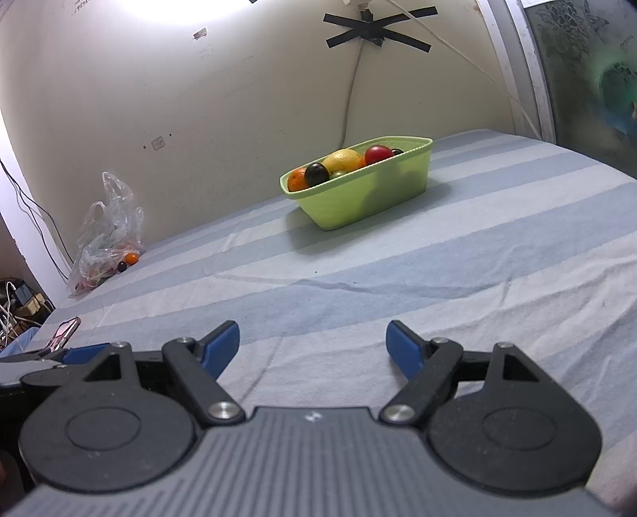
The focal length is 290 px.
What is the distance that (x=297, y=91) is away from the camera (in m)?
0.498

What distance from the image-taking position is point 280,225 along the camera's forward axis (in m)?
0.388

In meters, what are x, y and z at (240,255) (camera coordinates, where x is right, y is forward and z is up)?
(-0.085, 0.350, 0.001)

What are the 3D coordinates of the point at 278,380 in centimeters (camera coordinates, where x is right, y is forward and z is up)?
(-2.0, 16.6, -7.4)

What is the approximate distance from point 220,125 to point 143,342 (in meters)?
0.448

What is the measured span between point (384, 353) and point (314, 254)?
142 mm

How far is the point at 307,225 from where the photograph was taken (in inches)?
13.82

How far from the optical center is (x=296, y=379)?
6.35 inches

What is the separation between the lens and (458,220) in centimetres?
23.1

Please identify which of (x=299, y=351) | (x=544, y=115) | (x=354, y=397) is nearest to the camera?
(x=354, y=397)

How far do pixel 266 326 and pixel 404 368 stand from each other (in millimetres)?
126

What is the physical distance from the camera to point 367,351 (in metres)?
0.160

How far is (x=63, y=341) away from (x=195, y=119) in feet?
1.607

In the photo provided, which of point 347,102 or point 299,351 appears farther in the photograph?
point 347,102

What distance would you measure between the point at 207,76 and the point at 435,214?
20.06 inches

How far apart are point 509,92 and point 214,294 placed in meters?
0.645

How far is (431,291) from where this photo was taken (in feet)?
0.581

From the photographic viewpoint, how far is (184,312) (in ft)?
0.926

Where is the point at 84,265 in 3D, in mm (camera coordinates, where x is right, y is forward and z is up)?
(-504, 521, -20)

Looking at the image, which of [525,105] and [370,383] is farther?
[525,105]

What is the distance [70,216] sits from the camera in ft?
2.171

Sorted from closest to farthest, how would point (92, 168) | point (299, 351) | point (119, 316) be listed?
point (299, 351), point (119, 316), point (92, 168)

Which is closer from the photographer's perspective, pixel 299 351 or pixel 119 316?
pixel 299 351
